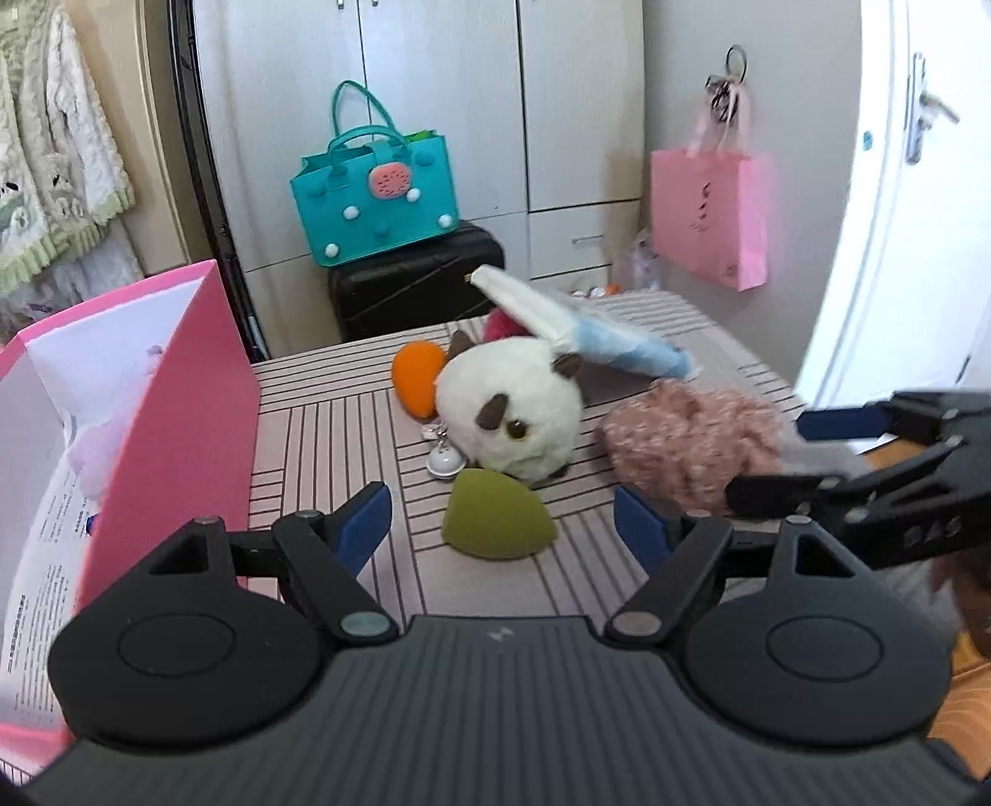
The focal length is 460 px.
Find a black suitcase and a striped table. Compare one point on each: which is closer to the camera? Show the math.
Black suitcase: at (415, 279), depth ≈ 85.6 cm
Striped table: at (323, 447), depth ≈ 27.4 cm
Comparison: 27.4 < 85.6
Answer: striped table
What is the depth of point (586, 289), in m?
1.284
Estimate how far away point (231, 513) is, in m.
0.204
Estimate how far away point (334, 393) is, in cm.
31.7
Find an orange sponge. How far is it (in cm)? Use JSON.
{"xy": [419, 379], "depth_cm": 28.1}
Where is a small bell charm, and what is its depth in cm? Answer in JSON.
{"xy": [441, 462], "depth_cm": 23.8}
